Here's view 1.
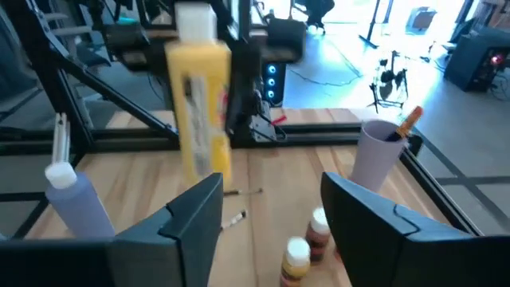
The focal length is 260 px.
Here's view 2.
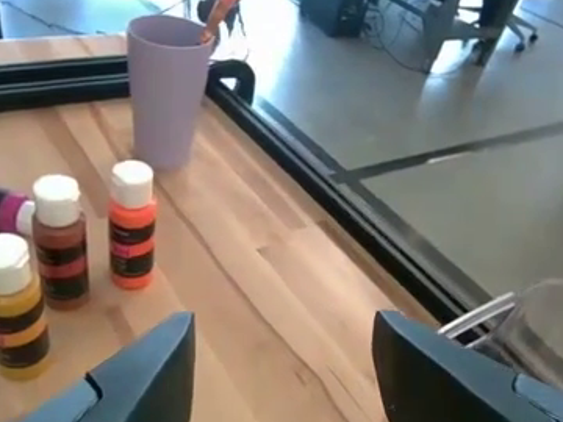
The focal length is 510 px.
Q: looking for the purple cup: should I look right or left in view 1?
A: right
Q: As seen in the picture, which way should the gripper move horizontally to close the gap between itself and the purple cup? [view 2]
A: left
